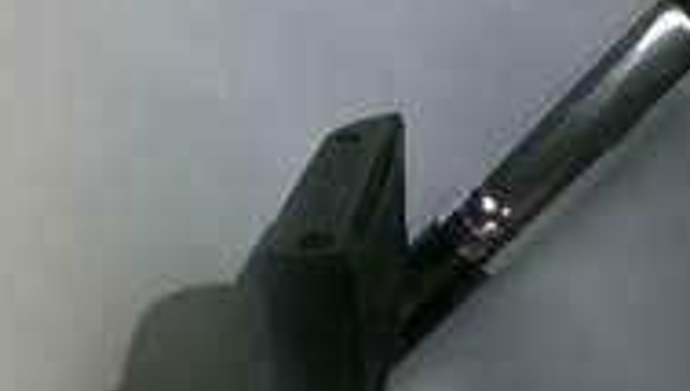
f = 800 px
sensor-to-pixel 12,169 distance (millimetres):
159
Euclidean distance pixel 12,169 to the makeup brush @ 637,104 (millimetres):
114
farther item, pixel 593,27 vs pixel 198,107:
pixel 198,107
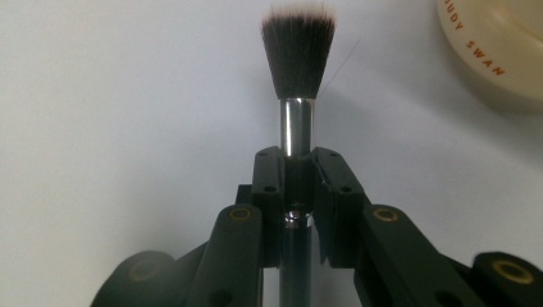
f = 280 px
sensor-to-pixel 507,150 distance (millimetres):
120
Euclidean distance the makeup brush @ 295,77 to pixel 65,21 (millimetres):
179
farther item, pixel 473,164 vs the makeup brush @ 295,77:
pixel 473,164
